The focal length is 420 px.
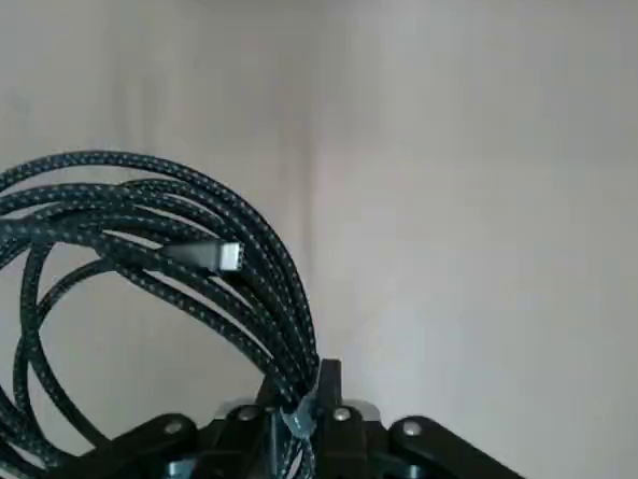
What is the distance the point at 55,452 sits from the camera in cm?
15.7

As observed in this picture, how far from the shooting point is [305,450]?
5.51 inches

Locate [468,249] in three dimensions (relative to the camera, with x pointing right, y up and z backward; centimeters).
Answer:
(11.3, -0.7, -31.3)

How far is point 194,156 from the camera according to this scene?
1.037ft

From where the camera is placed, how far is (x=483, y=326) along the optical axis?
32.5cm

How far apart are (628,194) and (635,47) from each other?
3.88 inches

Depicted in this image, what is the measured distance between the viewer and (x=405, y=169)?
1.000 feet

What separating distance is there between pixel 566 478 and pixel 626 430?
0.06 metres

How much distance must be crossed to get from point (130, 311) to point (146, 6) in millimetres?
232

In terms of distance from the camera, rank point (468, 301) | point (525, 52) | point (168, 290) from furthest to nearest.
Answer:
point (468, 301), point (525, 52), point (168, 290)

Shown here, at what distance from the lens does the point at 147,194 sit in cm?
13.8

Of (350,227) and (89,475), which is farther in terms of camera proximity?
(350,227)

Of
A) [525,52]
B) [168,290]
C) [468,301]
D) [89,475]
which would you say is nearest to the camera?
[89,475]

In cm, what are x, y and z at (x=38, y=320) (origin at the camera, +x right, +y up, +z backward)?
(-11.1, -3.2, -16.6)

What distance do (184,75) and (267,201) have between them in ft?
0.35

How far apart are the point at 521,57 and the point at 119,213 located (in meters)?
0.28

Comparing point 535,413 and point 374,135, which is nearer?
point 374,135

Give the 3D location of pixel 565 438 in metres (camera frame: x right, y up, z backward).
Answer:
(0.206, -0.167, -0.338)

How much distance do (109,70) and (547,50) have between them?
0.31m

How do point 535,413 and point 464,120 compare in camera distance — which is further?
point 535,413

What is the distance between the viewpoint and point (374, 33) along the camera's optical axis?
287mm

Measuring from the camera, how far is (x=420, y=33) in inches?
11.19

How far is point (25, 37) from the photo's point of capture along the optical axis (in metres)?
0.31
